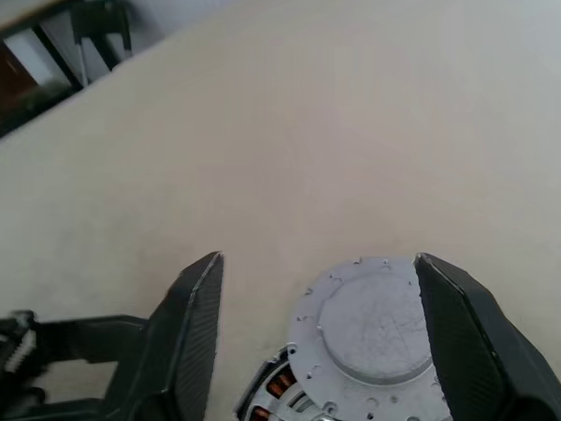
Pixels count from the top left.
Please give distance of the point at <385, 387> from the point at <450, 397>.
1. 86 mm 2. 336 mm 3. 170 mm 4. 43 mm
1
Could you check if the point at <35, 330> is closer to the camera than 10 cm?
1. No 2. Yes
1
